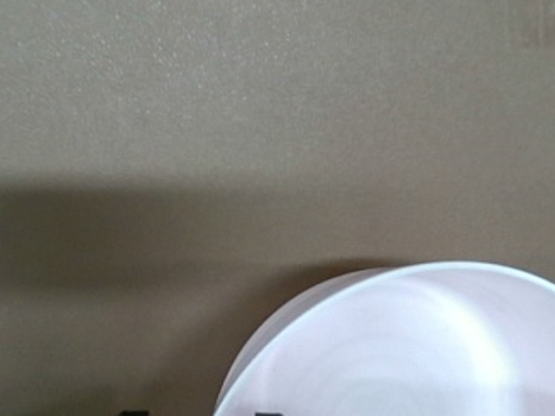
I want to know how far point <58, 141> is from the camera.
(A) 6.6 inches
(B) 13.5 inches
A
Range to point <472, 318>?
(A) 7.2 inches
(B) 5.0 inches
A
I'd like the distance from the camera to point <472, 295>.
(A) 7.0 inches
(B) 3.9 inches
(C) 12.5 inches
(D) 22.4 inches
A
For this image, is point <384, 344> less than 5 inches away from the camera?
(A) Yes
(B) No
B
